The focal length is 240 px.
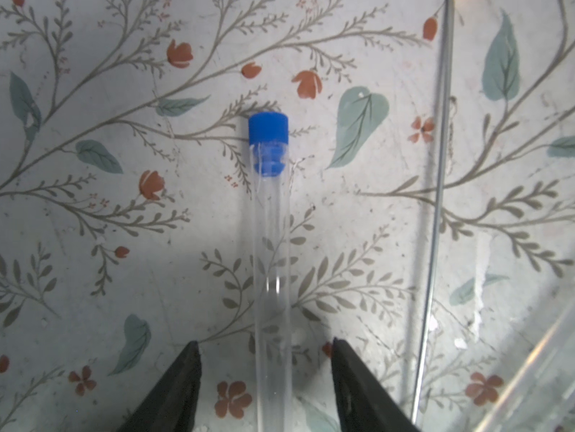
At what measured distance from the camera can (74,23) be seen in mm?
97

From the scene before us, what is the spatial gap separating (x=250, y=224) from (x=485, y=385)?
0.375ft

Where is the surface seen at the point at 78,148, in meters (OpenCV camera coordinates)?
(-0.092, -0.028, 0.099)

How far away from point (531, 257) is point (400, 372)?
6.8 centimetres

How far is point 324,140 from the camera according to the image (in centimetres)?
10.3

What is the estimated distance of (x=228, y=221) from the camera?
4.01 inches

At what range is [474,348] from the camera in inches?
4.20

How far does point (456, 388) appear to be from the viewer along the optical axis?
10.7 cm

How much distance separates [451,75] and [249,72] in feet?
0.263

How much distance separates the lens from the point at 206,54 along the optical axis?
10.0 centimetres

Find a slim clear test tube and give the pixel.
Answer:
(271, 243)

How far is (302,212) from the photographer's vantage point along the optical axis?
0.338 feet

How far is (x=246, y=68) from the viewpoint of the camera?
10.1 centimetres

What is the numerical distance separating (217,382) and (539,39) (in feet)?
0.608

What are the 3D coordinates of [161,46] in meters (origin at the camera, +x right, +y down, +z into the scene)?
(-0.054, -0.068, 0.099)
